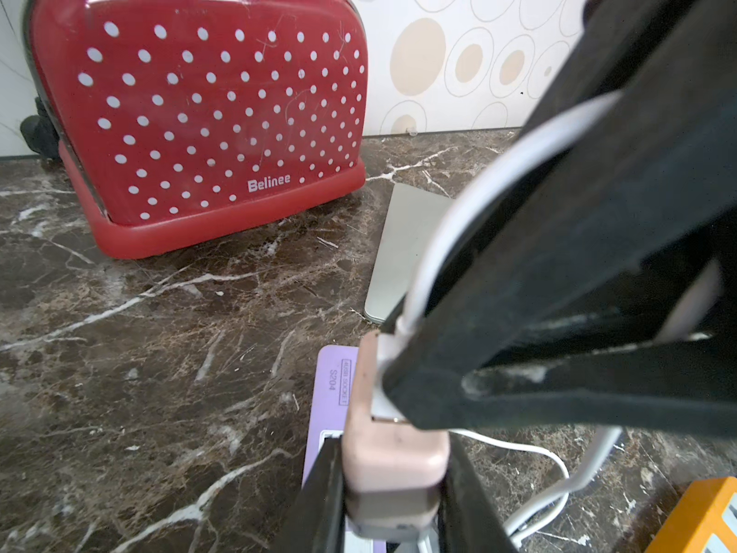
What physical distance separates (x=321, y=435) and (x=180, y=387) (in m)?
0.117

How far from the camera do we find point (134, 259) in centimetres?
27.7

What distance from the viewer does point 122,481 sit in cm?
20.3

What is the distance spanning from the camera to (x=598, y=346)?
6.5 centimetres

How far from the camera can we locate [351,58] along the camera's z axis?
11.32 inches

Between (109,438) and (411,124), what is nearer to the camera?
(109,438)

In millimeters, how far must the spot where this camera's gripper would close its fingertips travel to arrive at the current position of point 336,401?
128

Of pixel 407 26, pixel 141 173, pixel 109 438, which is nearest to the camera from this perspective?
pixel 109 438

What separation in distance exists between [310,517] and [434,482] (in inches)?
1.14

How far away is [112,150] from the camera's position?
0.224m

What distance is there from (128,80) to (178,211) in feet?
0.318

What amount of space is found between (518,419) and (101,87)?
273mm

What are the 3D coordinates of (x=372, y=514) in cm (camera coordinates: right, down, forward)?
(0.1, 5.9, 8.1)

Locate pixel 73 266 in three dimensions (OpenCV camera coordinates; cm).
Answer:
(-25.3, -0.8, 28.5)

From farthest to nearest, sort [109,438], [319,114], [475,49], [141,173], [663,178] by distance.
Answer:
1. [475,49]
2. [319,114]
3. [141,173]
4. [109,438]
5. [663,178]

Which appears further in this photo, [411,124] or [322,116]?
[411,124]

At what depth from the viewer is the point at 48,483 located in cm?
19.7

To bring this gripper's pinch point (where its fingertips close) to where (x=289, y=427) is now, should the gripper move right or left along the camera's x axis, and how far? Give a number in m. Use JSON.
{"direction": "left", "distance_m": 0.065}

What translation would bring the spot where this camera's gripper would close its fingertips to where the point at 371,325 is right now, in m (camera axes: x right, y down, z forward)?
(-0.003, -0.006, 0.204)

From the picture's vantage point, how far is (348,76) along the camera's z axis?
297 millimetres

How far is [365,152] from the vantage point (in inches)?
18.92

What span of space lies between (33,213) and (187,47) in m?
0.233

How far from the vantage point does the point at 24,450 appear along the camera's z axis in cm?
20.5

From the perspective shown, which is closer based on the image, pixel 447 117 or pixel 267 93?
pixel 267 93

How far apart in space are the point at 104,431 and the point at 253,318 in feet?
0.378

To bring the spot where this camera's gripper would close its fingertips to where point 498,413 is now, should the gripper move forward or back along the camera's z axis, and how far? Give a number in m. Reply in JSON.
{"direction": "back", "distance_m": 0.037}

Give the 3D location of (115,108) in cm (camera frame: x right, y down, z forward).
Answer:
(-16.1, -10.1, 21.0)
